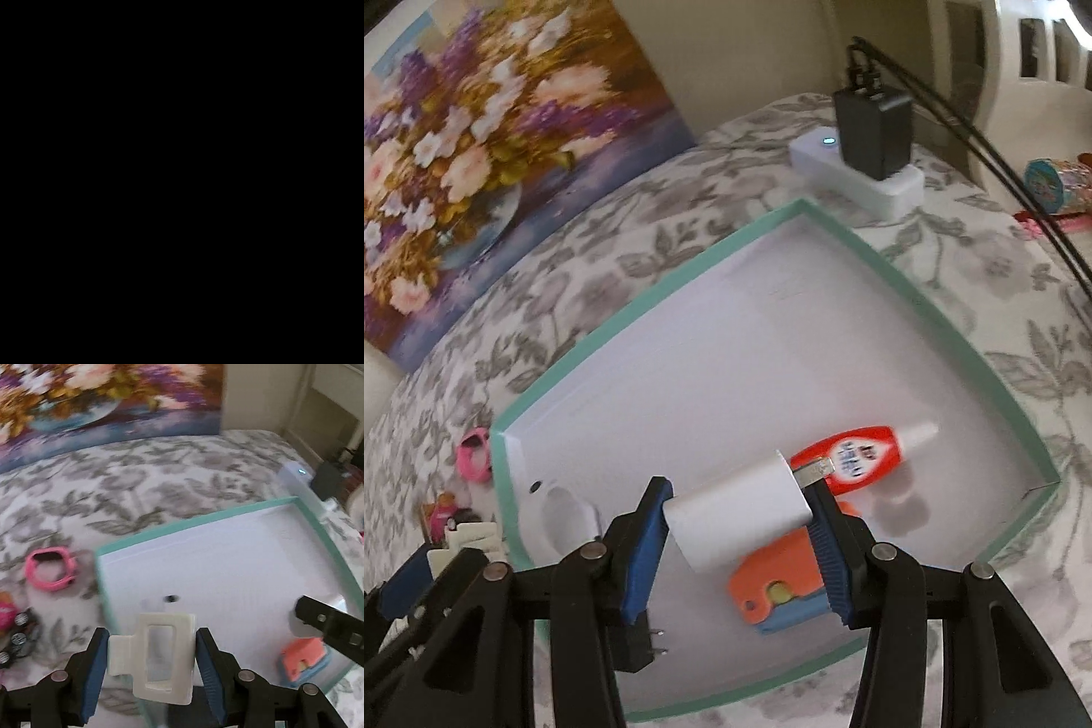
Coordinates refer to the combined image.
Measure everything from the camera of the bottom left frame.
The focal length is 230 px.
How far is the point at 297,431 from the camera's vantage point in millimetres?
513

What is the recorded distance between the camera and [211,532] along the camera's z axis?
271mm

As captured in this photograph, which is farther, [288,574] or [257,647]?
[288,574]

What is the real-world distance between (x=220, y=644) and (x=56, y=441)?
414mm

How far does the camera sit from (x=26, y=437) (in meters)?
0.30

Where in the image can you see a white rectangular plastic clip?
[158,661]

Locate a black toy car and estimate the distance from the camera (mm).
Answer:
[17, 645], 150 mm

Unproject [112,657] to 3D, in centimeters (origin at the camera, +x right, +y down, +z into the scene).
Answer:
(-3.6, 5.9, 10.4)

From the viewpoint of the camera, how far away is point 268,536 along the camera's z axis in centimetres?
28.4

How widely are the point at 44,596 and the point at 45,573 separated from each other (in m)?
0.03

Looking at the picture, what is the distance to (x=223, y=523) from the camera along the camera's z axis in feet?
0.90

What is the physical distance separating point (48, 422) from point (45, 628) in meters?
0.34

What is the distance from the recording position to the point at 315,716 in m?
0.05

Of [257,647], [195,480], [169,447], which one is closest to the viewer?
[257,647]

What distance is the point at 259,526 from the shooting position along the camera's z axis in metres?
0.29

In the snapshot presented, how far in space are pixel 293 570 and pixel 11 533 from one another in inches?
14.92

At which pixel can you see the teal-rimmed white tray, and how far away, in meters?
[188,524], 0.249 meters

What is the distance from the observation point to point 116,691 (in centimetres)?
16.6

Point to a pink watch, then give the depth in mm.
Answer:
(50, 570), 224 mm

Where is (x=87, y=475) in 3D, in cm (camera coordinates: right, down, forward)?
(-14.3, -11.5, 31.9)

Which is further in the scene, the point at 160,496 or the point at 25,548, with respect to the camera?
the point at 160,496
